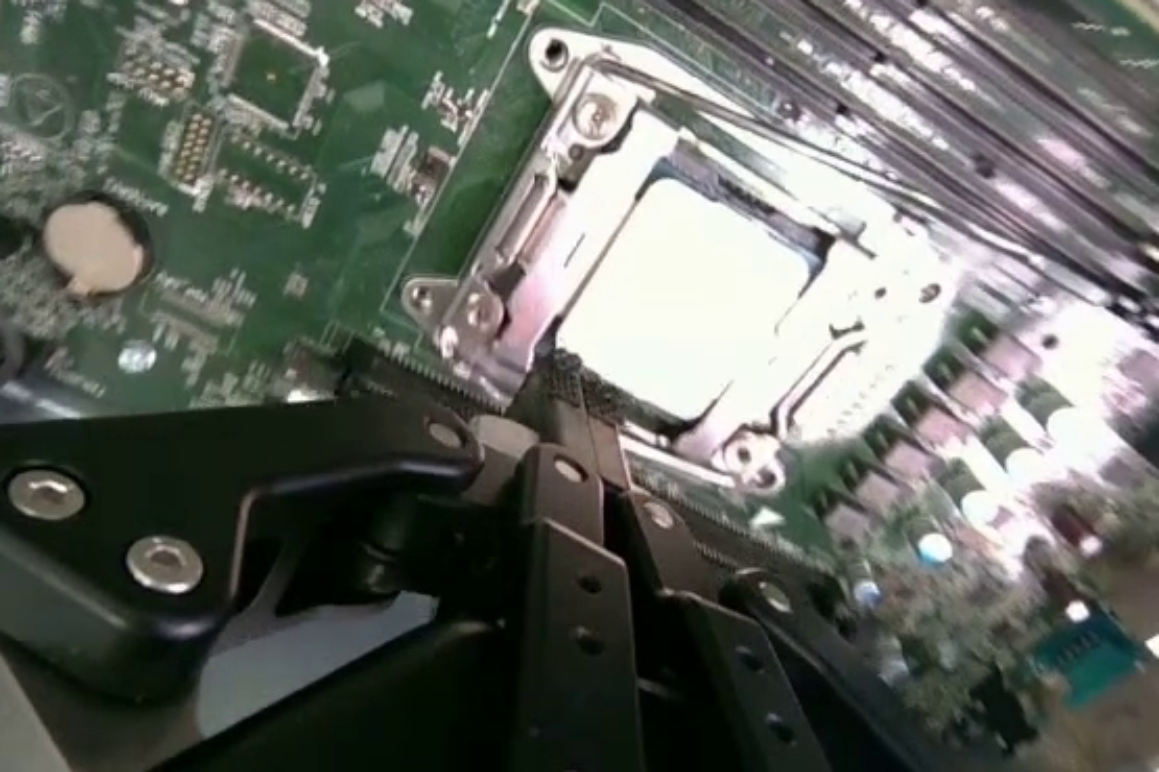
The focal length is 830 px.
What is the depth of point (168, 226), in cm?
17.7
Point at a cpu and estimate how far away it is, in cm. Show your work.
Pixel: (690, 286)
Endpoints: (626, 392), (740, 214)
Size in pixels = sqrt((740 - 626)^2 + (392 - 214)^2) = 211 px
Actual size ≈ 4.4 cm
Distance from the camera = focal length * actual size / size in pixels = 830 * 4.4 / 211 = 17.3 cm
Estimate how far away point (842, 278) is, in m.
0.170
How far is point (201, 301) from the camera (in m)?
0.186
